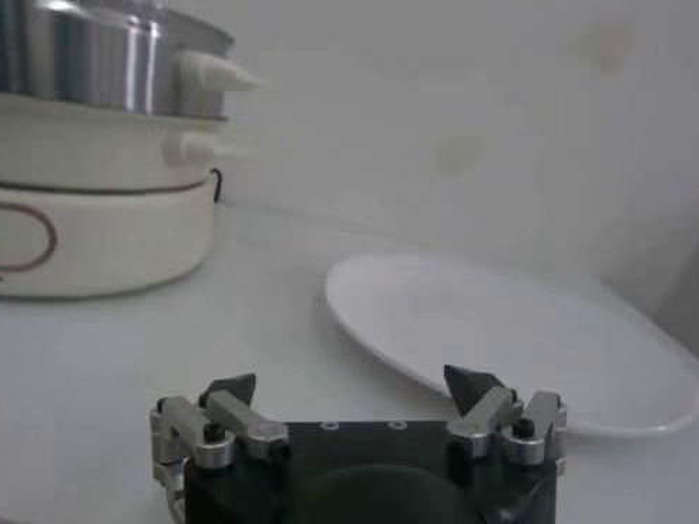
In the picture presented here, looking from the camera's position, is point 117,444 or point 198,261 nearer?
point 117,444

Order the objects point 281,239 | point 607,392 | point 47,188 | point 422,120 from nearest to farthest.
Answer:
point 47,188
point 607,392
point 281,239
point 422,120

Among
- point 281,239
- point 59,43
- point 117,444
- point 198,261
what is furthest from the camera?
point 281,239

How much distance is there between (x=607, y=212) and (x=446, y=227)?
0.773ft

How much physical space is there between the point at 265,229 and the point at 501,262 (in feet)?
1.182

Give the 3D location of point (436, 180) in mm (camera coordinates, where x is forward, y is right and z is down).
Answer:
(714, 130, -123)

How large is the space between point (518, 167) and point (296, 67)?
14.07 inches

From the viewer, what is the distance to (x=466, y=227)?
730 millimetres

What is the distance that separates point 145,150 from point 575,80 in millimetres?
590

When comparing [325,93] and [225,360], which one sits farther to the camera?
[325,93]

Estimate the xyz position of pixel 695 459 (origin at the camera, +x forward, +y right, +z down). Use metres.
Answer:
(0.322, 0.234, 0.134)

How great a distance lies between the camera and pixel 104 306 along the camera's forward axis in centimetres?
37.2

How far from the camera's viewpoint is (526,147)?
69.3 cm

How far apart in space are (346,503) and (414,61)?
65.7 centimetres

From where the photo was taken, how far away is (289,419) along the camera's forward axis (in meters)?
0.288

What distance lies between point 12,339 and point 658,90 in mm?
799

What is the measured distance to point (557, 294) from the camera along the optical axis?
0.533 meters

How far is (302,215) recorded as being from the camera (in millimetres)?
743

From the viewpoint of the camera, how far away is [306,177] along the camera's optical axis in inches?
28.62

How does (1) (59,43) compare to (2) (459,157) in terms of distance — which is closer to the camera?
(1) (59,43)

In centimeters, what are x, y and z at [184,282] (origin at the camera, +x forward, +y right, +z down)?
(44.2, -15.8, 2.0)

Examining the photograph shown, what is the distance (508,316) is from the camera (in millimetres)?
495

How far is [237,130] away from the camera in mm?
718
